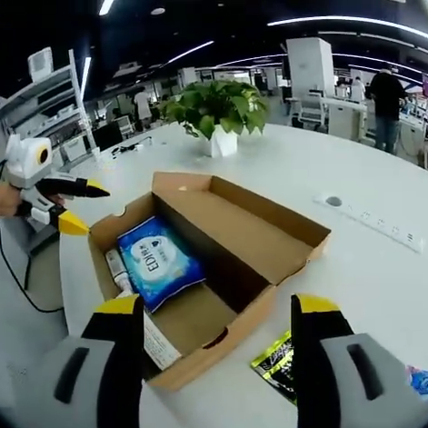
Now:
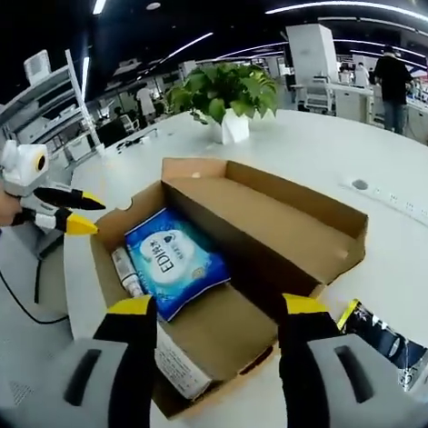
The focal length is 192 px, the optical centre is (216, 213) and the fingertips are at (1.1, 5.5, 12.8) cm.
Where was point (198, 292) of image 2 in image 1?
[178, 288]
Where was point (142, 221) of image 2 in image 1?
[133, 226]
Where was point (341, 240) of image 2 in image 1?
[302, 250]
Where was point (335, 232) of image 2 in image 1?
[299, 243]
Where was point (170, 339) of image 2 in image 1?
[153, 324]
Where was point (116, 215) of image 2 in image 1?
[111, 221]
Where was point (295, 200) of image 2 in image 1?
[267, 214]
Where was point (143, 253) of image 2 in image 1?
[133, 254]
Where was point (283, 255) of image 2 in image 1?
[244, 261]
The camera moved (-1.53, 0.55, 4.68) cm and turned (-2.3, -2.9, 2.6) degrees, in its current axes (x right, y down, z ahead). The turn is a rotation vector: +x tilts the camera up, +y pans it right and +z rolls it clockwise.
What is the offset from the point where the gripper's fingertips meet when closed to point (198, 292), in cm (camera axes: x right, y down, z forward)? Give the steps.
Same point in image 1: (178, 288)
Lens distortion: too large to triangulate
Depth ≈ 21.6 cm
Right of the camera ≈ -2.2 cm
Down from the camera ≈ 9.4 cm
From the fingertips = (right, down, depth) - fingertips = (-2.2, 9.4, 21.6) - (1.1, 5.5, 12.8) = (-3.3, 3.9, 8.8) cm
Between the fingers? no
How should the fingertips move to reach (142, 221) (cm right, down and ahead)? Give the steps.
Same point in image 1: (133, 226)
Lens distortion: small
Corrected for the turn = (133, 226) rotated by (2.3, 2.9, -2.6) degrees = (145, 222)
Disparity in x = 145 - 142 = 3 px, too small to triangulate
Depth ≈ 31.9 cm
Right of the camera ≈ -13.0 cm
Down from the camera ≈ 1.3 cm
From the fingertips = (right, down, depth) - fingertips = (-13.0, 1.3, 31.9) - (1.1, 5.5, 12.8) = (-14.1, -4.2, 19.1) cm
Between the fingers? no
